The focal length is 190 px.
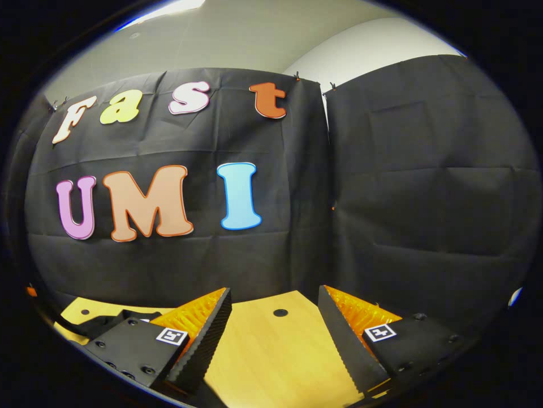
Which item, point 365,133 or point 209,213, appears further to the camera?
point 365,133

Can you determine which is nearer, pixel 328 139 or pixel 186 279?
pixel 186 279

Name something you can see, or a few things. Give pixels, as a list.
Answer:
- garment (98, 324)

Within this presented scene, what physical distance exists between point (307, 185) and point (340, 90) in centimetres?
74.5

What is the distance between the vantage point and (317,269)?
891 mm

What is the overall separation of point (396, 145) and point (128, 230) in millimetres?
1190

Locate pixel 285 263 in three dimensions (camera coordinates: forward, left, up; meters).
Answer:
(0.801, -0.064, -0.302)

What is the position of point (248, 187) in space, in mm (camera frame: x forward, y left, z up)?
(778, 97, 82)

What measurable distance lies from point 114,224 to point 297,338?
809 millimetres

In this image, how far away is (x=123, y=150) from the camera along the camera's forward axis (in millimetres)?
569

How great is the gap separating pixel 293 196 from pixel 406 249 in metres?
0.580

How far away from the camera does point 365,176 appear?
0.826 meters

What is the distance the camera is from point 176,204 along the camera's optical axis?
0.650 meters

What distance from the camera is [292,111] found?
90.5 centimetres

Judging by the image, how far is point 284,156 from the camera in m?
0.858

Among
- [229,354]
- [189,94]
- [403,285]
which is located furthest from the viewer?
[189,94]

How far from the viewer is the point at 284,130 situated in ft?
2.886

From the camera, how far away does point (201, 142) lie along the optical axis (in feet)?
2.322
